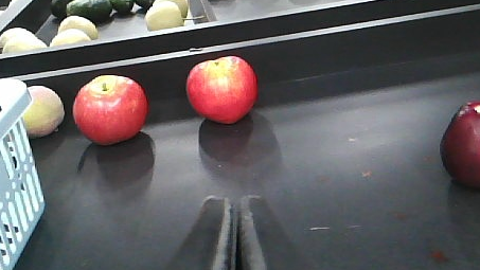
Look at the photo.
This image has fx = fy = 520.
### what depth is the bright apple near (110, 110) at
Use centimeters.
69.1 cm

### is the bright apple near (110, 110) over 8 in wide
no

